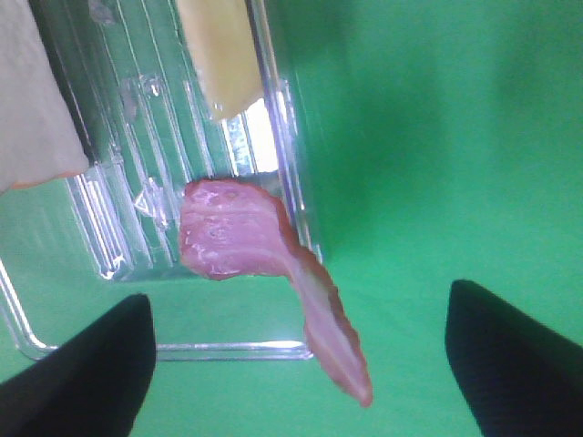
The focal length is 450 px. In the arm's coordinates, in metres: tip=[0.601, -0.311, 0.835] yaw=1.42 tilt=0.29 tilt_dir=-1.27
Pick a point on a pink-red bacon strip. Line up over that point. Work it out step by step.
Pink-red bacon strip: pixel (256, 247)
Going straight down, the gripper lands at: (300, 296)
Offset right in the image: about -0.032 m
Offset up in the image: about -0.025 m (measured in the arm's xy plane; from this camera angle, the point appears above the landing spot)
Image right, in the arm's axes = (cos(yaw), sin(yaw)) = (cos(1.42), sin(1.42)) = (0.150, 0.989)
Image up, in the arm's axes = (-sin(yaw), cos(yaw)) = (-0.989, 0.150)
Move = offset right * image right + offset up * image up = -0.032 * (0.150, 0.989) + (-0.025) * (-0.989, 0.150) = (0.020, -0.035) m
Target = tip + move = (0.601, -0.311) + (0.020, -0.035) = (0.621, -0.346) m
Distance to move = sqrt(0.020^2 + (-0.035)^2) = 0.040 m
Lined up before moving (within 0.02 m)? 0.040 >= 0.02, so no
